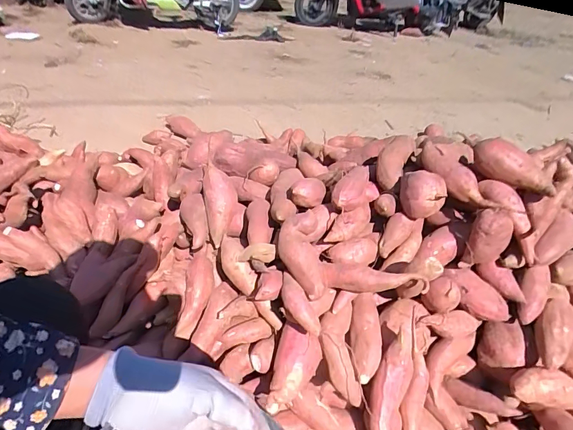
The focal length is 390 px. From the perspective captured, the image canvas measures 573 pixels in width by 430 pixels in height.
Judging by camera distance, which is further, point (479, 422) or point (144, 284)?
point (144, 284)

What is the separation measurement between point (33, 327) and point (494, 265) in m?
0.67

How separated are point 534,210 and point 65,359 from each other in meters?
0.67

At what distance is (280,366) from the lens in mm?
612

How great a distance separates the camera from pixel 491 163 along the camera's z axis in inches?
25.88

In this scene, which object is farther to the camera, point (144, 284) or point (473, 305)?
point (144, 284)

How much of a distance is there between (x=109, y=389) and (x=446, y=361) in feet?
1.84

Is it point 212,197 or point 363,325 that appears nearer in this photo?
point 363,325

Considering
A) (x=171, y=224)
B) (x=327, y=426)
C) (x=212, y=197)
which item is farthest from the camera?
(x=171, y=224)

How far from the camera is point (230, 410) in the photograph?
317mm

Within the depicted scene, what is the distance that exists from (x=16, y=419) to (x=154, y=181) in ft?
2.53

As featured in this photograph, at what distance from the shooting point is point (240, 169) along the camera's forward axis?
3.130 feet

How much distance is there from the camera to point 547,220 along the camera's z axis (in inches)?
26.47

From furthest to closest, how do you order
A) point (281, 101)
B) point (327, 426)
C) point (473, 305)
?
point (281, 101)
point (473, 305)
point (327, 426)

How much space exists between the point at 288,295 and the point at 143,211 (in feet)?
1.47

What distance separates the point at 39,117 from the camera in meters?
1.59

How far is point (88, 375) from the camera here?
0.29 metres

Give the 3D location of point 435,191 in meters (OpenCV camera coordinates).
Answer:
(0.244, -0.039, 0.659)

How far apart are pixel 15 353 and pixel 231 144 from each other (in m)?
0.77

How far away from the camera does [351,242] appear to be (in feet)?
2.24

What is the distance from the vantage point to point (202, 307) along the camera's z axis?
2.352 ft

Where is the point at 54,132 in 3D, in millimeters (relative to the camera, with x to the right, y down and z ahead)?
(-899, -320, 1499)

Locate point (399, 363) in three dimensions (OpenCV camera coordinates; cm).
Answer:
(16.6, 22.0, 59.1)
